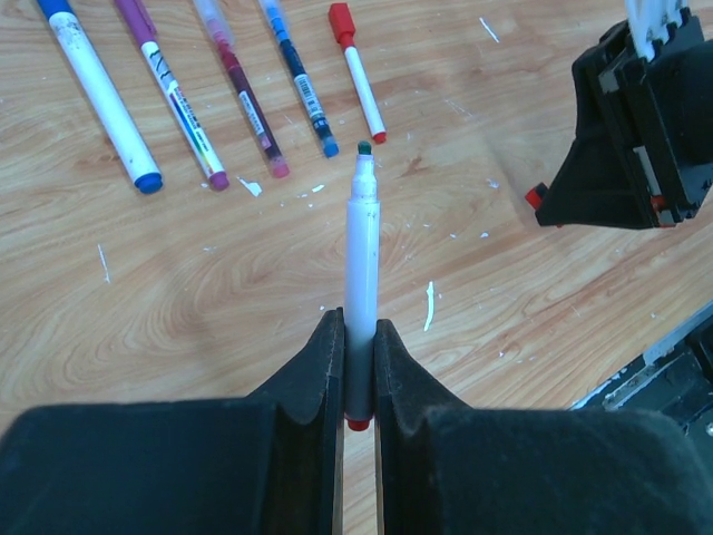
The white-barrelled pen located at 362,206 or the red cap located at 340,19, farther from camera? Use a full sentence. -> Seen from the camera, of the white-barrelled pen located at 362,206 and the red cap located at 340,19 the further one is the red cap.
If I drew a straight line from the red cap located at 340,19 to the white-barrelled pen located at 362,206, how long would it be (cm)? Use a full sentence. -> The direct distance between the red cap located at 340,19 and the white-barrelled pen located at 362,206 works out to 25.3 centimeters.
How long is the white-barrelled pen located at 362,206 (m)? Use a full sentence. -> In the real world, the longest dimension of the white-barrelled pen located at 362,206 is about 0.076 meters.
